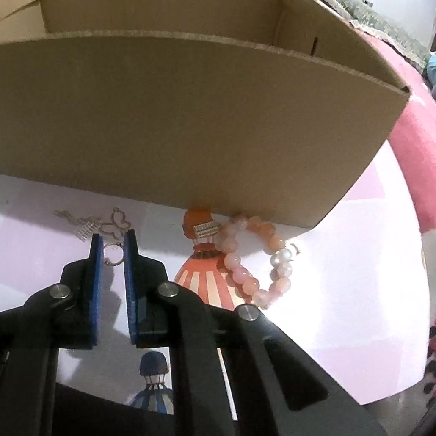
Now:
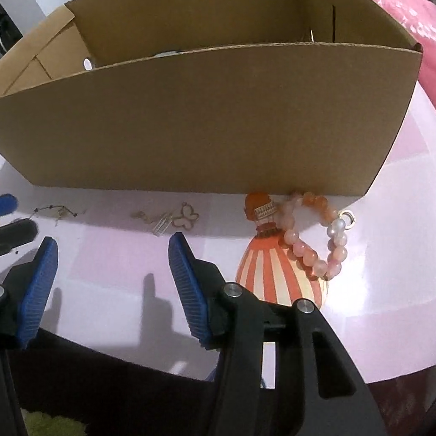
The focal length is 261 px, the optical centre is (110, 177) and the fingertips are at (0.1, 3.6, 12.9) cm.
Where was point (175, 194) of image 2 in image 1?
[107, 197]
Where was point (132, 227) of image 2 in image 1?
[55, 226]
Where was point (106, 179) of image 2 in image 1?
[34, 169]
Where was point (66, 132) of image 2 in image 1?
[3, 106]
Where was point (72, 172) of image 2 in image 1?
[0, 155]
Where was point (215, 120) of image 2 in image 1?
[170, 120]
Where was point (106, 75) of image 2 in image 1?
[55, 47]
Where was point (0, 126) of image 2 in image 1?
out of view
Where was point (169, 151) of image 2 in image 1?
[110, 147]
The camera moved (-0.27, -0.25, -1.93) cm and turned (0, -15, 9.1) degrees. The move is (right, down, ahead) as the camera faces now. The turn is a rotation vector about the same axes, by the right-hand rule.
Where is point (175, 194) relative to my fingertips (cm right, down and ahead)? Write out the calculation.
Same point in image 1: (107, 197)
Lens distortion: small
With the camera's turn undone = (107, 197) rotated by (0, 15, -9.1) degrees = (180, 192)
Shift in x = 180 - 175 = 5 px, too small to triangulate
Estimated depth ≈ 19.0 cm
Right of the camera = (x - centre x) * depth / focal length = (175 - 110) * 19.0 / 261 = 4.7 cm
Down from the camera = (y - centre y) * depth / focal length = (194 - 177) * 19.0 / 261 = 1.2 cm
From the fingertips = (right, down, depth) - fingertips = (4.7, 1.2, 19.0) - (0.1, 3.6, 12.9) = (4.6, -2.4, 6.1) cm
Between the fingers? no
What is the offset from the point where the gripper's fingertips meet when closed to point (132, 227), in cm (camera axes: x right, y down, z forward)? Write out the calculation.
Same point in image 1: (55, 226)
Lens distortion: small
With the camera's turn undone = (55, 226) rotated by (0, 15, -9.1) degrees = (132, 228)
Shift in y = 228 - 227 = 1 px, too small to triangulate
Estimated depth ≈ 19.0 cm
Right of the camera = (x - centre x) * depth / focal length = (132 - 110) * 19.0 / 261 = 1.6 cm
Down from the camera = (y - centre y) * depth / focal length = (227 - 177) * 19.0 / 261 = 3.6 cm
From the fingertips = (right, down, depth) - fingertips = (1.6, 3.6, 19.0) - (0.1, 3.6, 12.9) = (1.5, 0.0, 6.1) cm
Between the fingers? no
